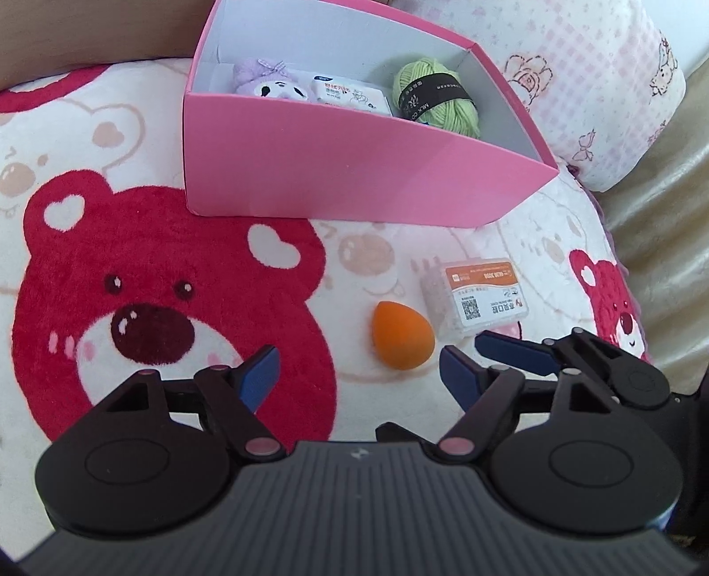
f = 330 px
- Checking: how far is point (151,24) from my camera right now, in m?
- 0.205 m
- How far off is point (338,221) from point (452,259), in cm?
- 11.0 cm
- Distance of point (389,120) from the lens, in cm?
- 16.4 cm
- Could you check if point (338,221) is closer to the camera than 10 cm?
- Nope
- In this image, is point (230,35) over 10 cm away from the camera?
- Yep
